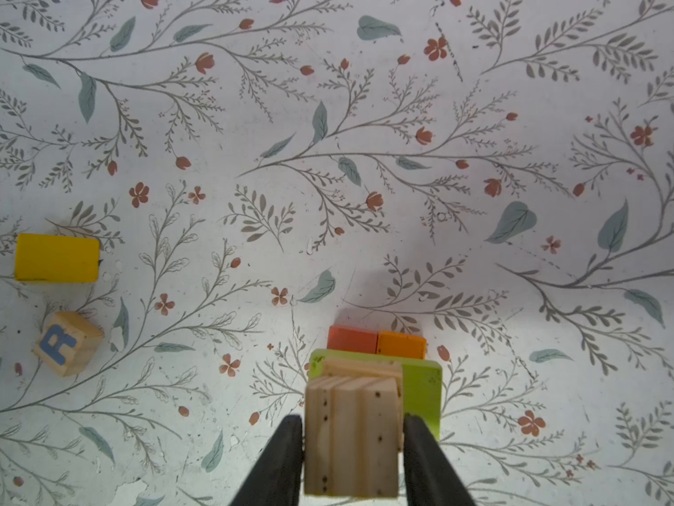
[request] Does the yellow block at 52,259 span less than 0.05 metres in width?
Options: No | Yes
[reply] Yes
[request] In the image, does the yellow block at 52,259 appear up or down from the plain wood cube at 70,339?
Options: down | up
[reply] up
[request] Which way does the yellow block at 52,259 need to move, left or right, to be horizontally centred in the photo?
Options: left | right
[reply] right
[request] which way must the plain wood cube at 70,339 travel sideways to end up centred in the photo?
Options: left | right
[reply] right
